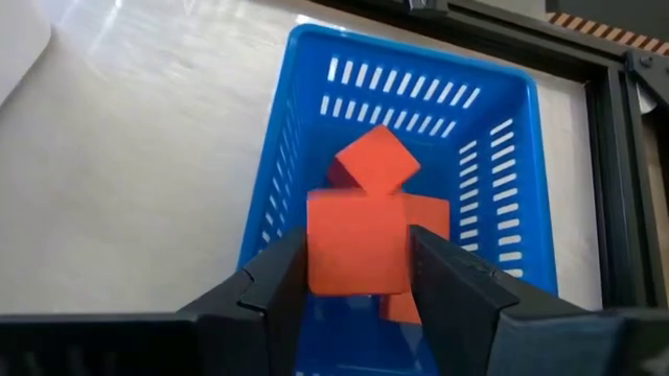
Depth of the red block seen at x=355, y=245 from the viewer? 95 mm
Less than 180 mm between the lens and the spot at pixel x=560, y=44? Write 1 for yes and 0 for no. 0
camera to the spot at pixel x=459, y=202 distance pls 190 mm
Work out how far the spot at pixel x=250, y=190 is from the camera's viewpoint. 174 mm
